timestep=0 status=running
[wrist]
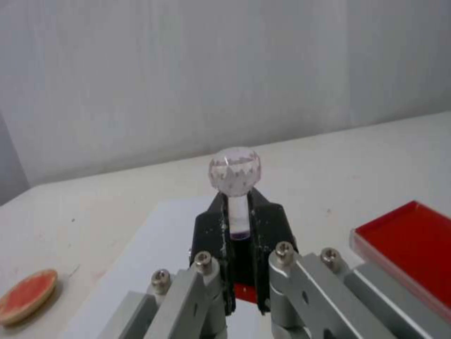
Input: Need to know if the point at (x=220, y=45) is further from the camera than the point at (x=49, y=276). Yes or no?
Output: yes
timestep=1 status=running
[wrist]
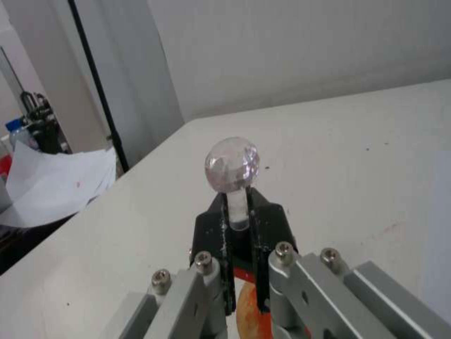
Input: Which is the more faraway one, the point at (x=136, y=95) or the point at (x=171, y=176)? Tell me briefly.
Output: The point at (x=136, y=95).
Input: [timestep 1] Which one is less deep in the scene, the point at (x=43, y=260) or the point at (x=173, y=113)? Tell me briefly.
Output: The point at (x=43, y=260) is nearer the lens.
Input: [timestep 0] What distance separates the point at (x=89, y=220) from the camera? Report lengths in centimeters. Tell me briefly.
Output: Looks like 41.1 centimetres.
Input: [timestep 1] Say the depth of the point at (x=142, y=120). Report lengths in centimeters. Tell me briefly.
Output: That's 79.4 centimetres.
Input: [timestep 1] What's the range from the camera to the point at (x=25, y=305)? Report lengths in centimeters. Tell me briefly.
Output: Roughly 25.8 centimetres.
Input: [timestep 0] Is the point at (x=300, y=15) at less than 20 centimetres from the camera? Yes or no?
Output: no
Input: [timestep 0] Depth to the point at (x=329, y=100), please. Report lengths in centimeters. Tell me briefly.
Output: Depth: 48.1 centimetres.
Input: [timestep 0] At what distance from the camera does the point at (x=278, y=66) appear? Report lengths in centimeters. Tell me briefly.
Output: I'd estimate 47.9 centimetres.
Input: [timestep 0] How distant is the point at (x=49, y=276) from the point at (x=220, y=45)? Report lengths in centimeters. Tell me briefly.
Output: I get 41.9 centimetres.
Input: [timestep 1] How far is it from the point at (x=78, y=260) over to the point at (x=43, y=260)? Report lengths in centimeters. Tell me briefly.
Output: Roughly 7.5 centimetres in a straight line.
